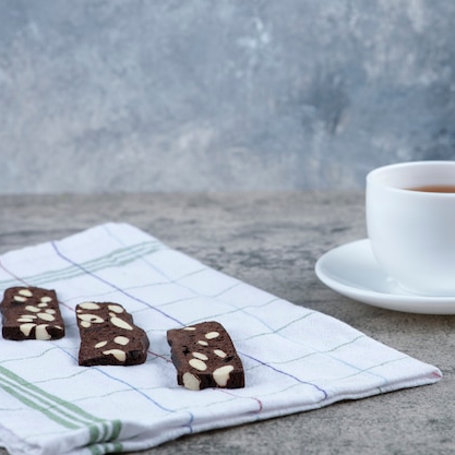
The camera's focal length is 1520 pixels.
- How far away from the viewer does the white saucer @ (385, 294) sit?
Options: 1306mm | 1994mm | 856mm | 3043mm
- 856mm
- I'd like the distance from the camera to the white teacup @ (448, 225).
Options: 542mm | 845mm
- 845mm
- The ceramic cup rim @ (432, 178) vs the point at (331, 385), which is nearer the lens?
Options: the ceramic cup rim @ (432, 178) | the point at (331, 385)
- the point at (331, 385)
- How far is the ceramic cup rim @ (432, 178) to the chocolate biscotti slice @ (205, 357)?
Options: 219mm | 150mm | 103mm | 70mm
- 219mm
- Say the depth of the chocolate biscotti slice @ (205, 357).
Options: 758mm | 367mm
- 758mm
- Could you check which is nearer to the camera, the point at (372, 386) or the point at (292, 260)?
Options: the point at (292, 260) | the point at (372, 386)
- the point at (372, 386)
